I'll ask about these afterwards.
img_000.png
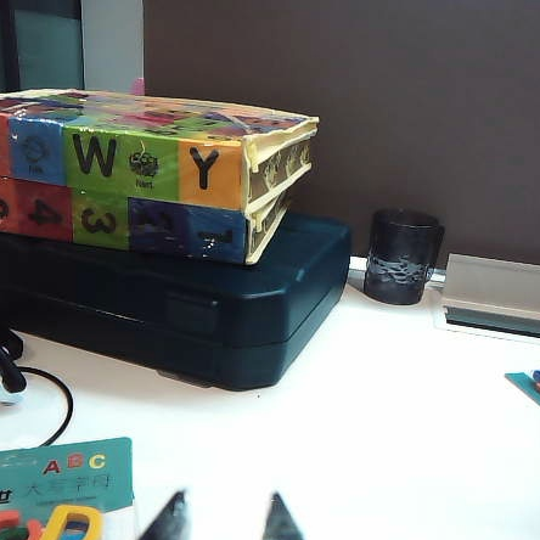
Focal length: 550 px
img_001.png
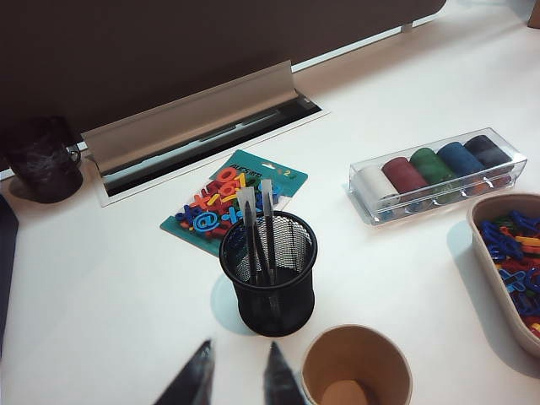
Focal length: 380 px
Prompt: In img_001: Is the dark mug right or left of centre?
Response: Left.

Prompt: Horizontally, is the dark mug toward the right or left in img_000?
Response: Right.

